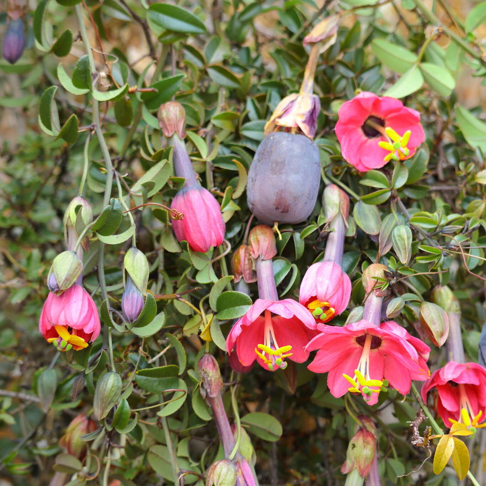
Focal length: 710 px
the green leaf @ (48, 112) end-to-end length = 24 mm
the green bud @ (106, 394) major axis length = 23 mm
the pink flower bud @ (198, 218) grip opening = 24 mm
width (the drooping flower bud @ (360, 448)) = 14 mm
